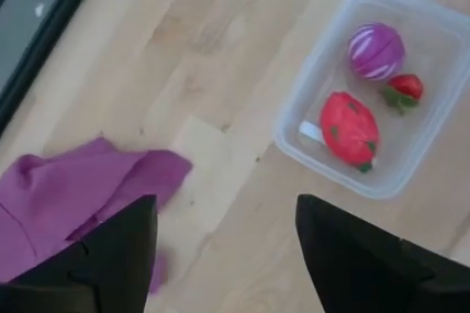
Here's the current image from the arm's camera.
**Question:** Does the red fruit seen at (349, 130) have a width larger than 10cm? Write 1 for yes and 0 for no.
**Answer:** 0

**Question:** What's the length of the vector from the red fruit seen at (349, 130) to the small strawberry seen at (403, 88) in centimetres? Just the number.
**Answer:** 6.8

